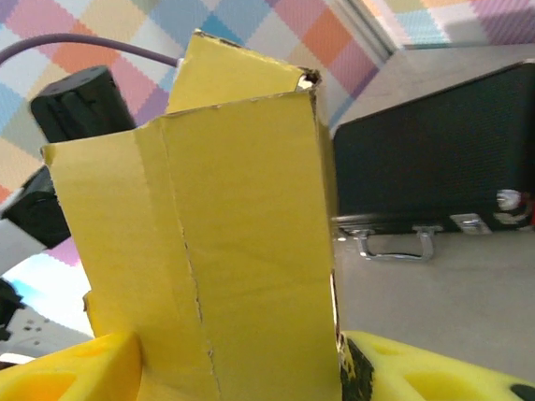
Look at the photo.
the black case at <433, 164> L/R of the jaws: right
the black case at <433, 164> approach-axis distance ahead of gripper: 14.0 inches
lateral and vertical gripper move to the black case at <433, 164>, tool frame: right 9.5 inches; down 2.9 inches
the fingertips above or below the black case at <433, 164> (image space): below
